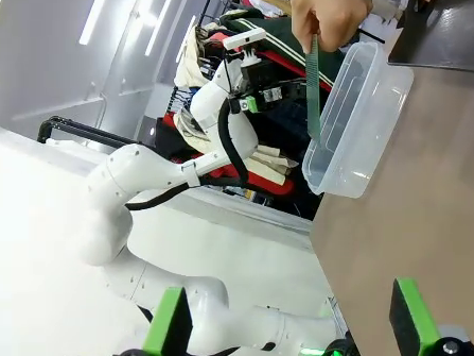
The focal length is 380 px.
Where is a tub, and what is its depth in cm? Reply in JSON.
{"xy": [357, 121], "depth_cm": 70.6}
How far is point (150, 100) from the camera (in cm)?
651.8
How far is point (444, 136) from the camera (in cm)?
56.6
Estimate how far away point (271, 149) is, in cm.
205.9
